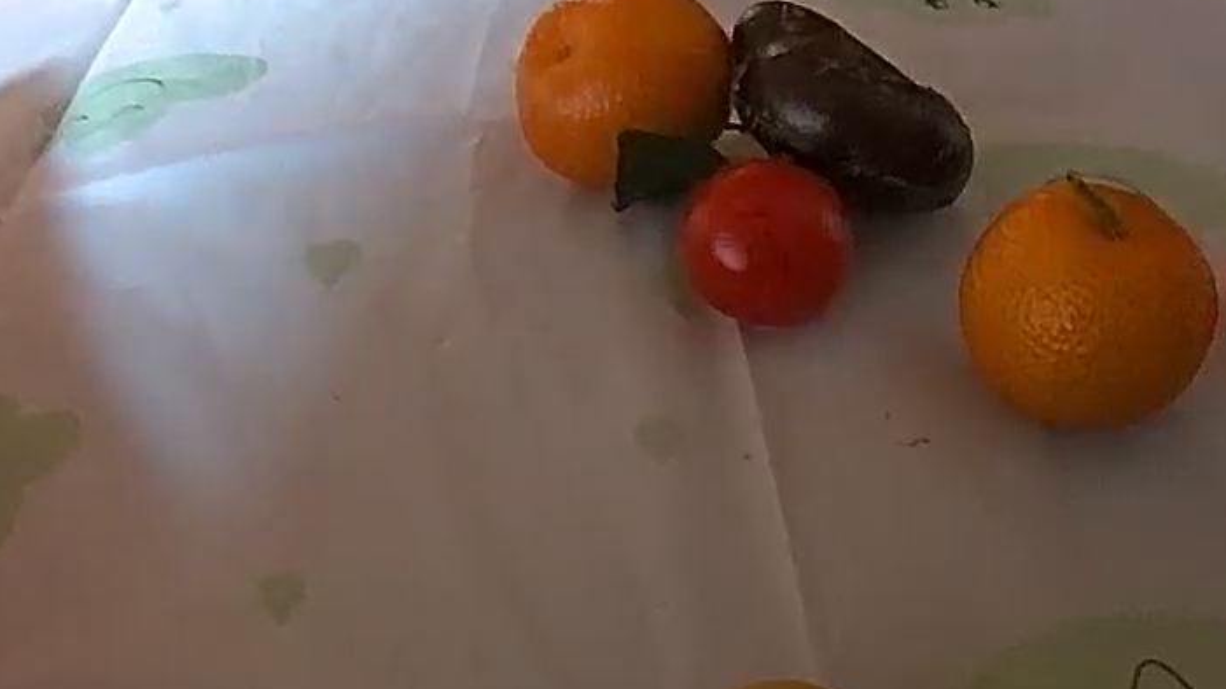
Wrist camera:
1. An instruction says 'move ___ from the orange-ish fruit near (1092,303) to reach the dark fruit near (821,97)' in the camera's view. Which word would make it wrong, left or right?
right
2. Would sliding the orange-ish fruit near (1092,303) a little rightward in the image bring it nearer to the dark fruit near (821,97)?
no
3. Ranking the objects by how close they appear to the image's bottom edge, closest first, does the dark fruit near (821,97) rank above the orange-ish fruit near (1092,303)?
no
